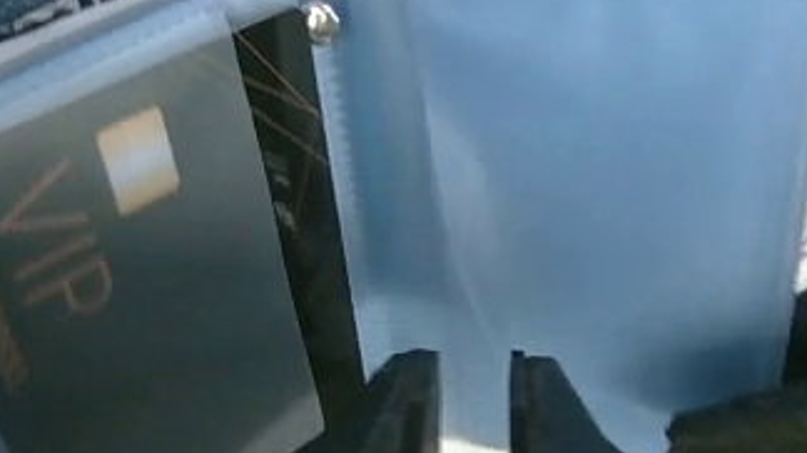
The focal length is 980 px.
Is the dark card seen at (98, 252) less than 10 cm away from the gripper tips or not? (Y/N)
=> Y.
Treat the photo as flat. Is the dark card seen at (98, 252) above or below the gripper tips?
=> Above.
